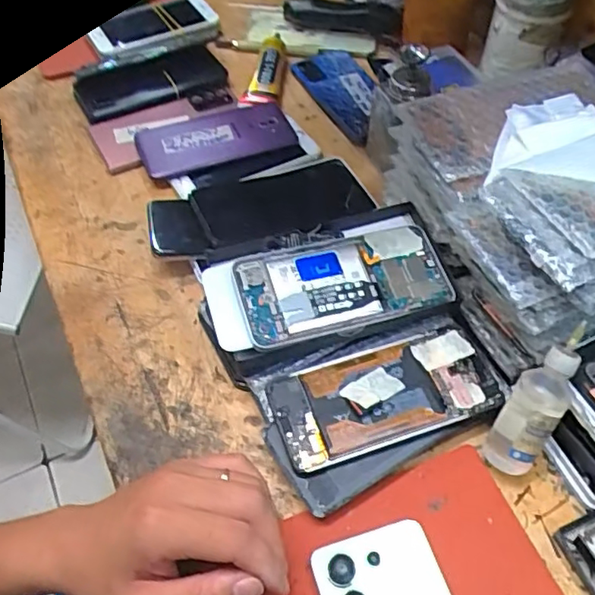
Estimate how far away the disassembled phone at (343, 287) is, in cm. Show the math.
Edges: (242, 307), (439, 259)
True size across the view ~ 15.4 cm
Apparent size = sqrt((439 - 242)**2 + (307 - 259)**2) = 203 px
Focal length ~ 600 px
Depth = focal length * true size / apparent size = 600 * 15.4 / 203 = 45.5 cm
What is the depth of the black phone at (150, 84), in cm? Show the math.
Edges: (78, 103), (219, 61)
True size across the view ~ 15.5 cm
Apparent size = sqrt((219 - 78)**2 + (103 - 61)**2) = 147 px
Depth = focal length * true size / apparent size = 600 * 15.5 / 147 = 63.3 cm
